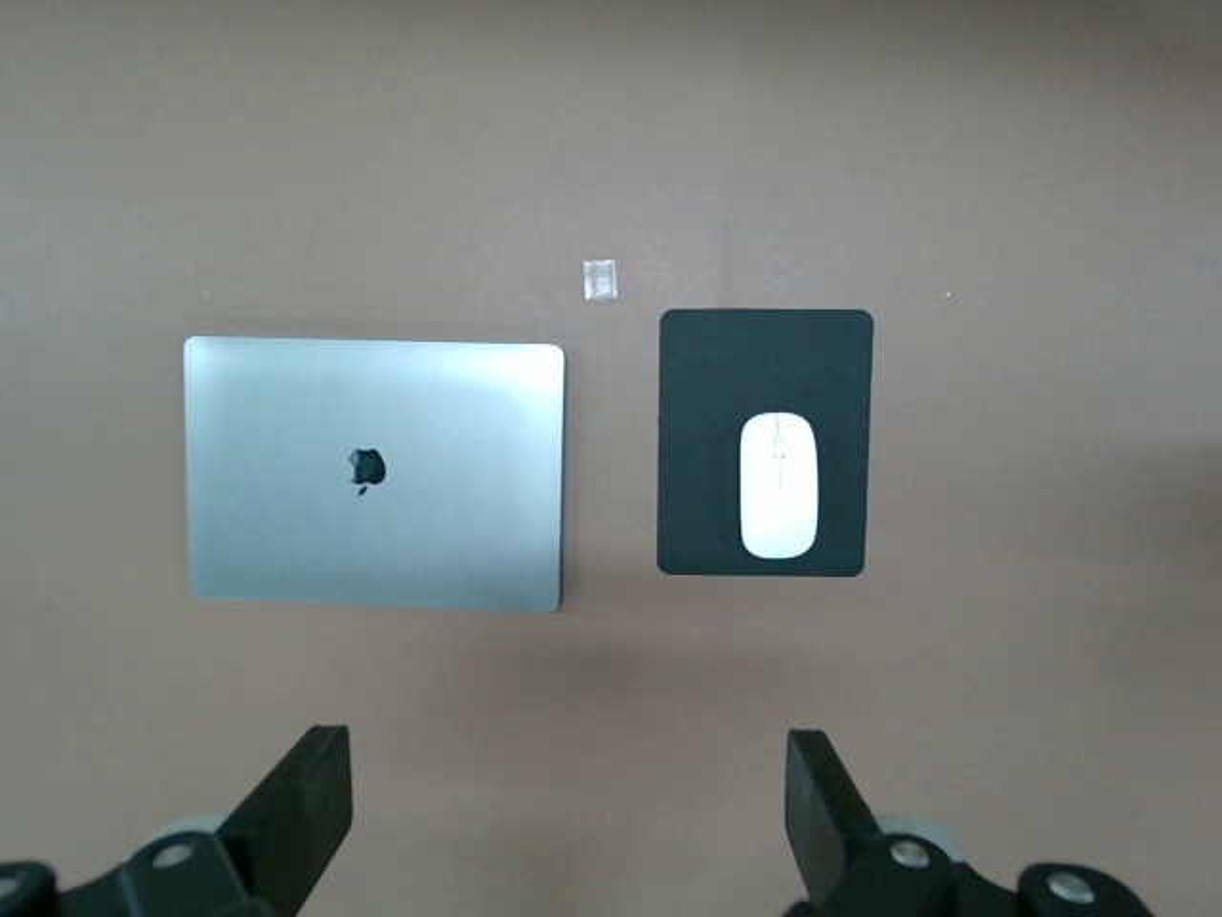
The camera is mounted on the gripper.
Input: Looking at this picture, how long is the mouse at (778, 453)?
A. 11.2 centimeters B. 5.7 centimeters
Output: A
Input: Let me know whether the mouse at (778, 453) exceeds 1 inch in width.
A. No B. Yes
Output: B
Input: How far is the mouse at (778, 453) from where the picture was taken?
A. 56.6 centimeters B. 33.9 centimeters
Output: A
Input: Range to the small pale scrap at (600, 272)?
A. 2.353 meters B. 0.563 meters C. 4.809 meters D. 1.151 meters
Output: B
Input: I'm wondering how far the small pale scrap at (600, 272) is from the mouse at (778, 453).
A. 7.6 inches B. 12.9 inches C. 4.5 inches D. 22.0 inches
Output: A
